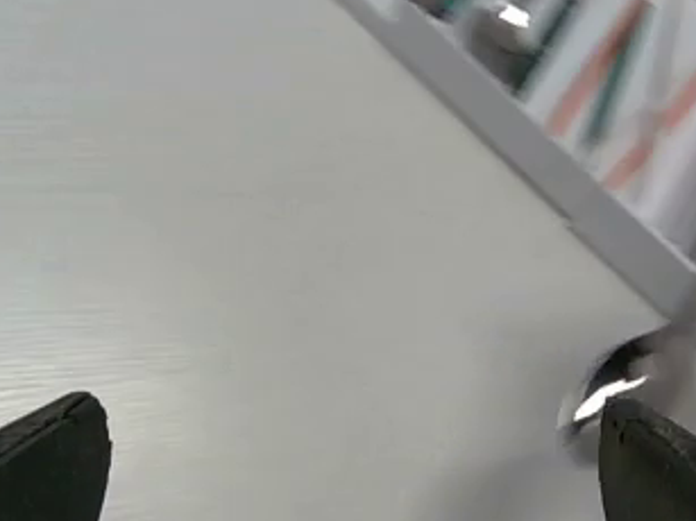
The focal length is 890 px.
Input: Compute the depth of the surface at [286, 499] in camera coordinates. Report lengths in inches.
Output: about 16.0 in
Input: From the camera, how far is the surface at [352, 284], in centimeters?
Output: about 46.4 cm
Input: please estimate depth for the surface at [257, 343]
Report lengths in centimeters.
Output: about 42.9 cm
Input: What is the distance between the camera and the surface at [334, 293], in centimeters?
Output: about 45.7 cm
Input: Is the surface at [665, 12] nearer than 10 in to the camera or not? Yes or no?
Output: no
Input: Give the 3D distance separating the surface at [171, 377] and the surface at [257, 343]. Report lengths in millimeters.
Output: about 46 mm
